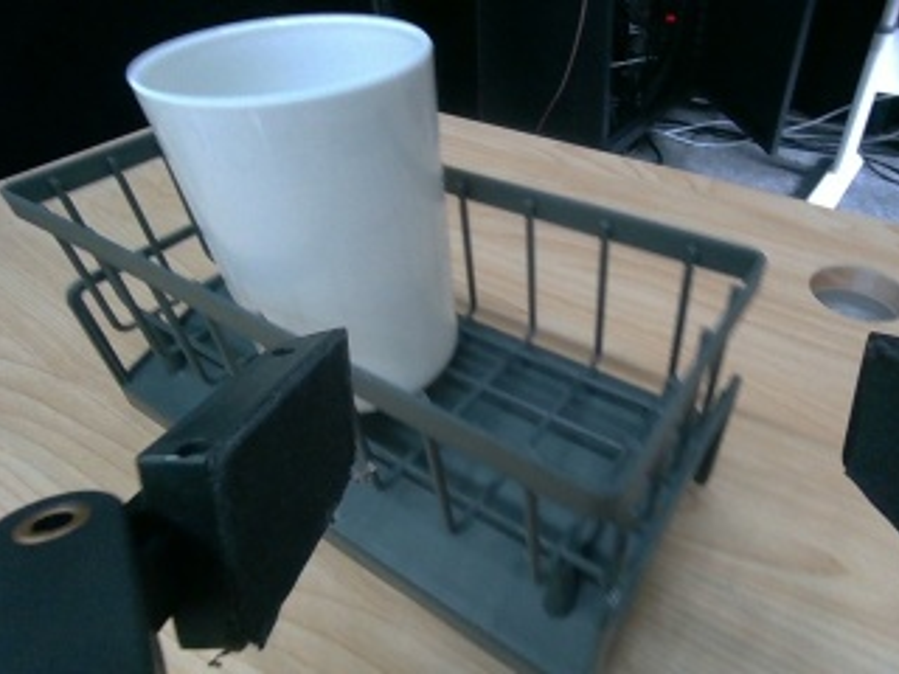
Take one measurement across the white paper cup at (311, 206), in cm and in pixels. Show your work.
Real size ≈ 6.1 cm
Edge pixels: (199, 216), (442, 195)
Size in pixels = sqrt((442 - 199)^2 + (216 - 195)^2) = 244 px
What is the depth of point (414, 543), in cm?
19.5
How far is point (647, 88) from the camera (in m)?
1.809
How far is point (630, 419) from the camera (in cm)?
20.1
